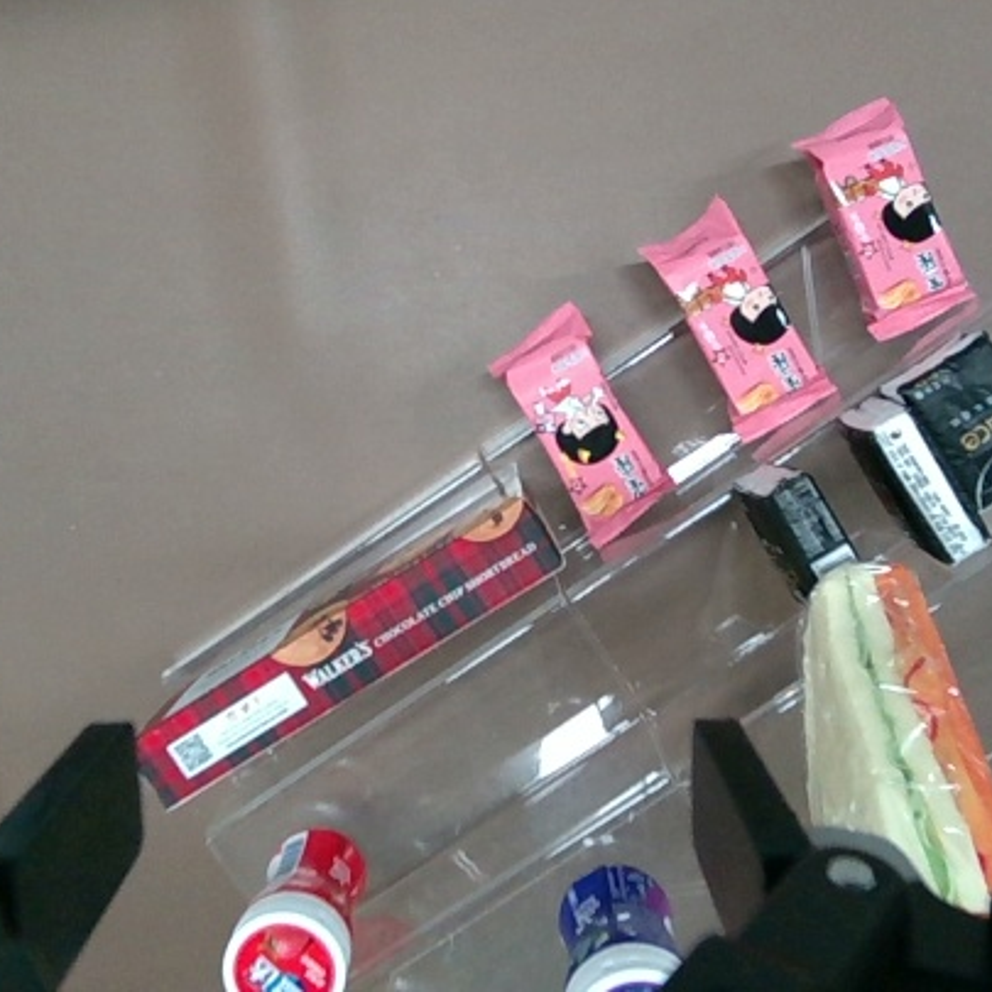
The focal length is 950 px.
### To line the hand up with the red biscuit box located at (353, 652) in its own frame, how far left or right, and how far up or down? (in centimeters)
It's 5.6 centimeters to the left and 10.9 centimeters down.

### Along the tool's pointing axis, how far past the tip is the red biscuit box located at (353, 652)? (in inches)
Roughly 11.9 inches.

